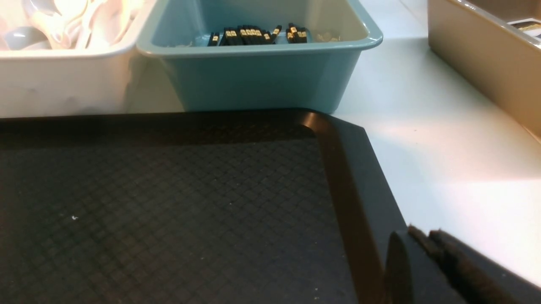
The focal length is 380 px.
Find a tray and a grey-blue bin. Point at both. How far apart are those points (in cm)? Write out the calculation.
Tray: pixel (184, 207), depth ≈ 30.5 cm
Grey-blue bin: pixel (280, 75), depth ≈ 36.5 cm
Gap across the image ≈ 14.1 cm
Depth gap = 36.5 − 30.5 = 6.0 cm
Total distance = √(gap across the image² + depth gap²) = √(14.1² + 6.0²) = 15.3 cm
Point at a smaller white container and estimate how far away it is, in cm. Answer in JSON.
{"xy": [59, 82], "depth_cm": 35.7}
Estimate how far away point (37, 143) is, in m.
0.367
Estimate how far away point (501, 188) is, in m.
0.333
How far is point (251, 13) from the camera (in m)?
0.586
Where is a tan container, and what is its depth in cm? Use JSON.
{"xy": [489, 51], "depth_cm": 42.4}
